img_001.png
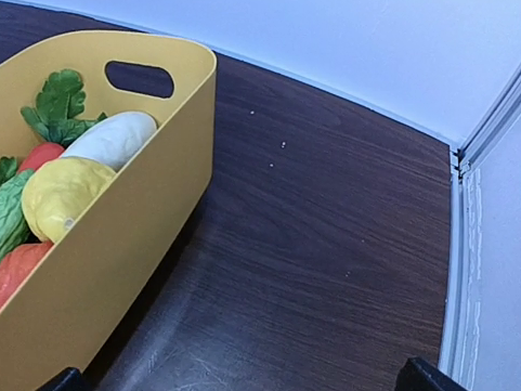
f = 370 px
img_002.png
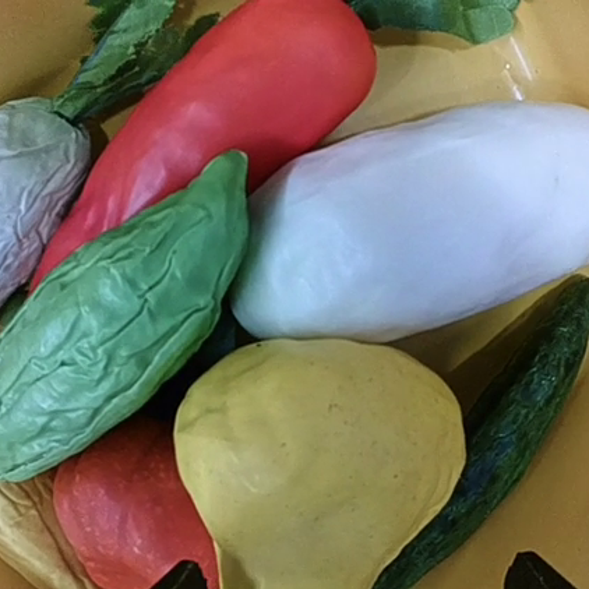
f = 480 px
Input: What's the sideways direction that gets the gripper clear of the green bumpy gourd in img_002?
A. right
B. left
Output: A. right
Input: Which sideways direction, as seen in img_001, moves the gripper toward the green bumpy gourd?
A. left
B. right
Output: A. left
